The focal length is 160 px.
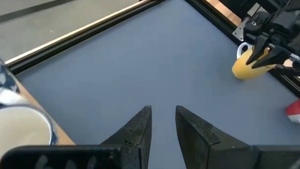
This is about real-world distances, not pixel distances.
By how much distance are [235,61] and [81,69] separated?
0.53 meters

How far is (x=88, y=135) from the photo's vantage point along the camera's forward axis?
1.083 ft

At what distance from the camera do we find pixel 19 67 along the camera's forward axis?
336mm

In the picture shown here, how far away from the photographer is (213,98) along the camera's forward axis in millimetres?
473

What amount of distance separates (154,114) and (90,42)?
0.26 meters

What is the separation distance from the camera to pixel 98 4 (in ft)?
5.66

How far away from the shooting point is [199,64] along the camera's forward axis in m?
0.52

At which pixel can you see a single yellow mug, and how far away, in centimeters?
(247,68), 49.4 centimeters

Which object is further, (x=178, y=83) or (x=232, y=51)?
(x=232, y=51)

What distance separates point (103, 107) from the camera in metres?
0.37

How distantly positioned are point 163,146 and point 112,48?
292 mm

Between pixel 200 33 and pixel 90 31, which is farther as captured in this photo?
pixel 200 33

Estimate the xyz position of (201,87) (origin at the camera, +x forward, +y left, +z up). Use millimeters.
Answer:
(480, -157, -8)

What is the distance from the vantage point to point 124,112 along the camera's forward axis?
1.227 feet

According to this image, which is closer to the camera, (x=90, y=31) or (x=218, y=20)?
(x=90, y=31)

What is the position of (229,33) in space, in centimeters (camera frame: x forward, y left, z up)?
(63.1, -31.5, 20.5)

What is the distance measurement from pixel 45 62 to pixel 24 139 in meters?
0.24

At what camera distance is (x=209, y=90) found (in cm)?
48.4

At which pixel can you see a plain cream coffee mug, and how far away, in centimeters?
[18,124], 18.7 centimeters
